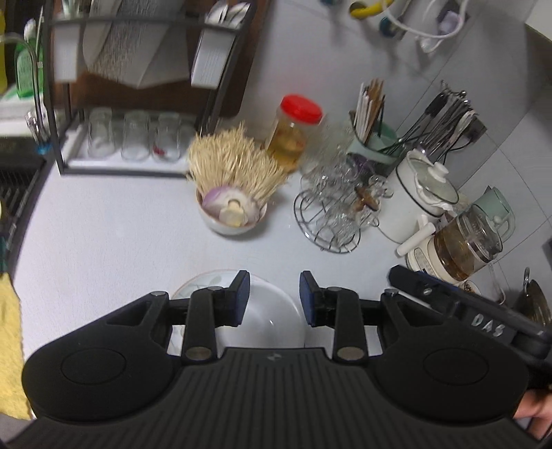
- When you look at this photo, can you tell me which of the two, the white bowl at pixel 266,314 or the red-lidded jar at pixel 293,135, is positioned farther away from the camera that took it? Answer in a sentence.
- The red-lidded jar sits farther back.
- Depth-wise, the black dish rack at pixel 131,104 or the kettle at pixel 466,242: which comes first? Tell me briefly.
- Closer: the black dish rack
- Which would the camera see as farther away: the white plate at pixel 204,280 or the spot at 217,250? Answer in a sentence.
- That's the spot at 217,250.
- depth from camera for the spot at 177,17
Answer in a sentence.
- The spot at 177,17 sits about 24.4 cm away.
- In this image, which is closer: the spot at 95,288 or the spot at 336,163? Answer in a sentence.
- The spot at 95,288 sits closer.
- Find the depth of the white pot at pixel 421,193. Tell me briefly.
- 51.1 cm, roughly.
- Taking 22 cm as the threshold, is the spot at 118,137 beyond it from the camera?
- yes
